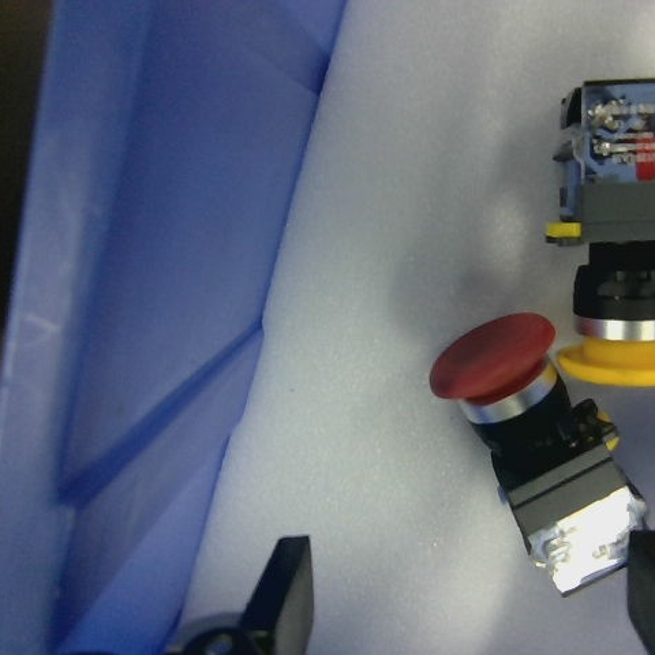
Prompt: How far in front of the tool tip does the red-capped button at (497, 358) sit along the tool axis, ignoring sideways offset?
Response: approx. 1.8 cm

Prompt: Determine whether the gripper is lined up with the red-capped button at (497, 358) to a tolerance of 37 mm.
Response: no

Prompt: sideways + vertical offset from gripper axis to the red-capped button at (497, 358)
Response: 0.9 cm right, then 4.8 cm up

